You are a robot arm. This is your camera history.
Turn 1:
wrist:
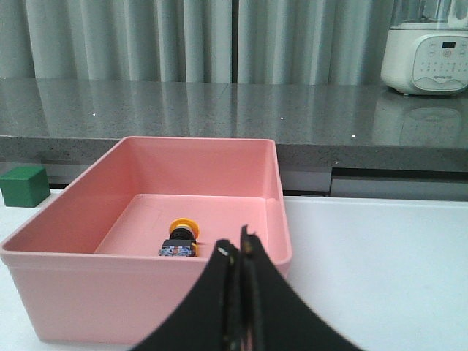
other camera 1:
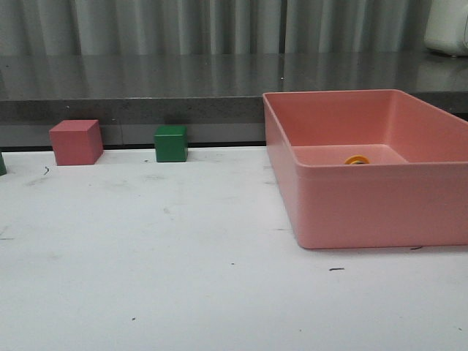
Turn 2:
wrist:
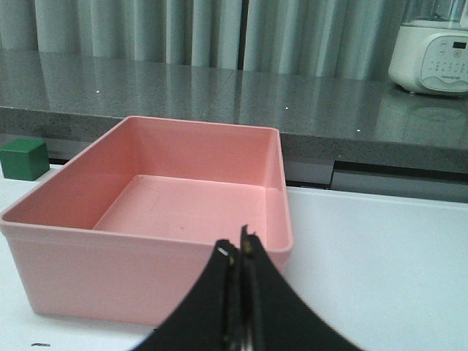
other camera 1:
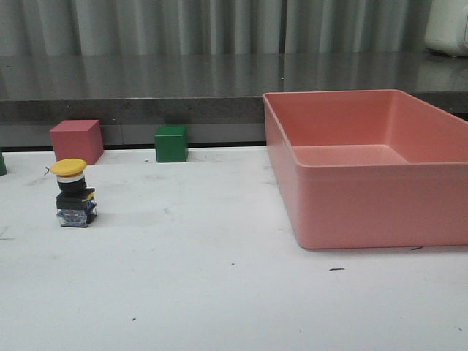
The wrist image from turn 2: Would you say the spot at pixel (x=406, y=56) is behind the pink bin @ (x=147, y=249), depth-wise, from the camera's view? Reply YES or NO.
YES

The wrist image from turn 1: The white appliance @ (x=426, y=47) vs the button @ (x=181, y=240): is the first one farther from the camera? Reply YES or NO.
YES

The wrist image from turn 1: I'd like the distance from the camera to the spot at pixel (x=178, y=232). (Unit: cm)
43.7

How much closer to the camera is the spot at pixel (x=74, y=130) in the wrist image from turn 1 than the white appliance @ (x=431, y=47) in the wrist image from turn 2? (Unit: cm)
22.7

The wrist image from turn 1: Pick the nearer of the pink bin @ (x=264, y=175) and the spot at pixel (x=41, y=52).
pink bin @ (x=264, y=175)

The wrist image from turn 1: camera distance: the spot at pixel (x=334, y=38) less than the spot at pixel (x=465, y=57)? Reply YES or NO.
NO

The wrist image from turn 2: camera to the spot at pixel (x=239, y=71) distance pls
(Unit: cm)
107.4

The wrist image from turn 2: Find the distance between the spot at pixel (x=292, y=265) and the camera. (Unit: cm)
41.8

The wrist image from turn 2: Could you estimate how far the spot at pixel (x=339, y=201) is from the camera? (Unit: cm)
56.9

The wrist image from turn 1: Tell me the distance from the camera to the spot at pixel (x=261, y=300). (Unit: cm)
7.7

